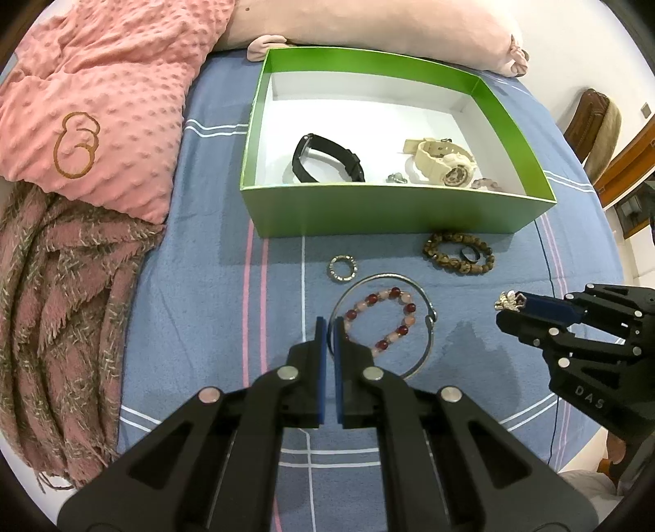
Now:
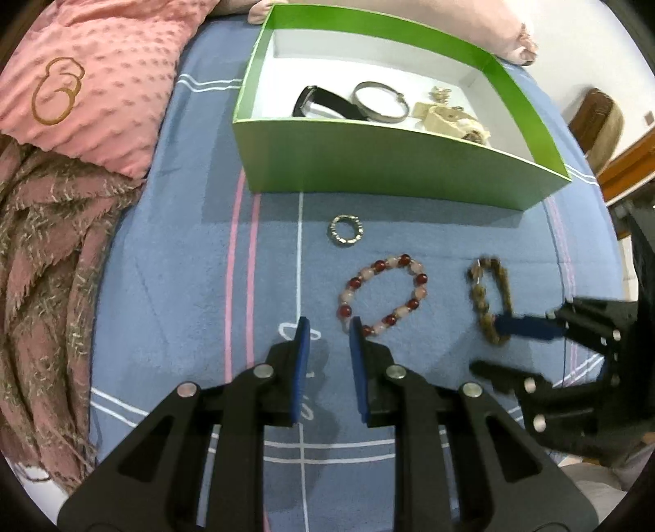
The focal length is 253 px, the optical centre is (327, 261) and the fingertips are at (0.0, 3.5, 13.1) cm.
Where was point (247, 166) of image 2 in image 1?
[255, 219]
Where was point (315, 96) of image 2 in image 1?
[311, 143]
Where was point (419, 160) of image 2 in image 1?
[404, 206]
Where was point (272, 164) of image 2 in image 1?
[275, 218]
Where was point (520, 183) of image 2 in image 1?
[505, 212]
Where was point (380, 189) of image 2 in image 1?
[373, 230]
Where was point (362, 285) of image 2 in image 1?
[358, 316]
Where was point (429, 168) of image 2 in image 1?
[414, 211]
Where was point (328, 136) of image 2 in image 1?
[323, 196]
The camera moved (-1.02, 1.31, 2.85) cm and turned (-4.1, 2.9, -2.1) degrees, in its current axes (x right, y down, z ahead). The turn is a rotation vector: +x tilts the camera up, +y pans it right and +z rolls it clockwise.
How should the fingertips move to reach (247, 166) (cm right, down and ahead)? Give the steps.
In image 1: (255, 219)
Lens distortion: too large to triangulate
Depth ≈ 13.9 cm
Right of the camera ≈ -4.8 cm
Down from the camera ≈ -5.7 cm
From the fingertips = (right, down, depth) - fingertips = (-4.8, -5.7, 13.9) - (0.0, 3.5, 13.1) = (-4.8, -9.2, 0.8) cm
Between the fingers? no
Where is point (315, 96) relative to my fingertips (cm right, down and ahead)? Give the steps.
In image 1: (311, 143)
Lens distortion: too large to triangulate
Depth ≈ 18.4 cm
Right of the camera ≈ -1.0 cm
Down from the camera ≈ -14.3 cm
From the fingertips = (right, down, depth) - fingertips = (-1.0, -14.3, 18.4) - (0.0, 3.5, 13.1) = (-1.0, -17.8, 5.3) cm
Between the fingers? no
